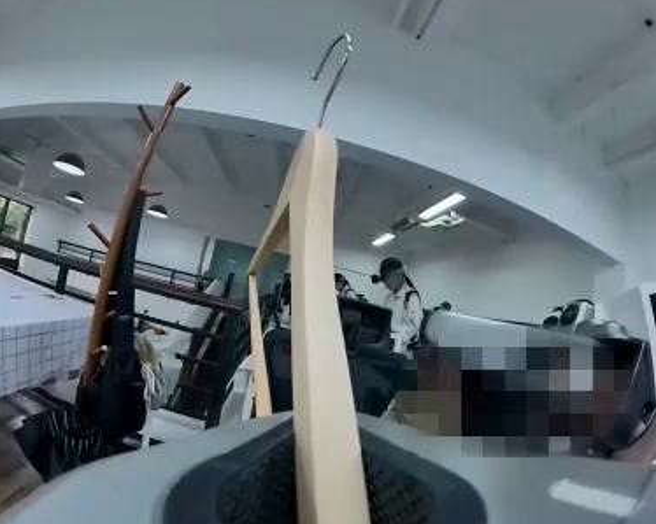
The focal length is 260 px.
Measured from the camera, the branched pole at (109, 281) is 2.0 ft away.
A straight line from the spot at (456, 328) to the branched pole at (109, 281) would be 2.8 ft long.
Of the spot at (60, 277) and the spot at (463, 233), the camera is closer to the spot at (60, 277).
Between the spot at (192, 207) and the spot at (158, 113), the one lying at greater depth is the spot at (192, 207).
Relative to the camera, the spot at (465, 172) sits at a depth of 5.7 ft.
